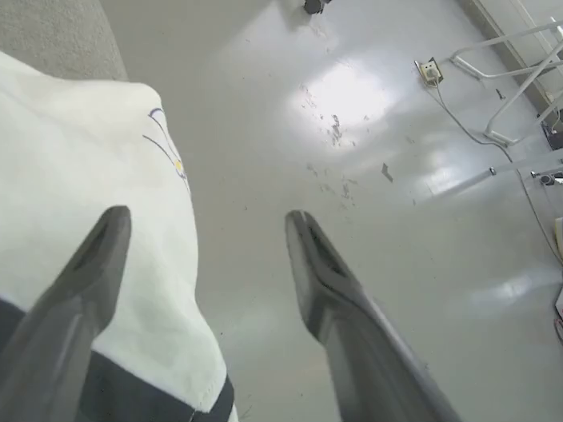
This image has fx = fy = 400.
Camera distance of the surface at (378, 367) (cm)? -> approximately 7.3 cm
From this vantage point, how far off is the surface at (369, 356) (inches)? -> approximately 3.0 in
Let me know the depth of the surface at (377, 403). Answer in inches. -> approximately 2.7 in
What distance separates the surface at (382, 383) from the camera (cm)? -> approximately 7.1 cm
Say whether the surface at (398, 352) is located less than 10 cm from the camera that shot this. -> yes
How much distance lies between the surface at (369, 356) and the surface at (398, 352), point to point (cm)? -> approximately 0.5 cm
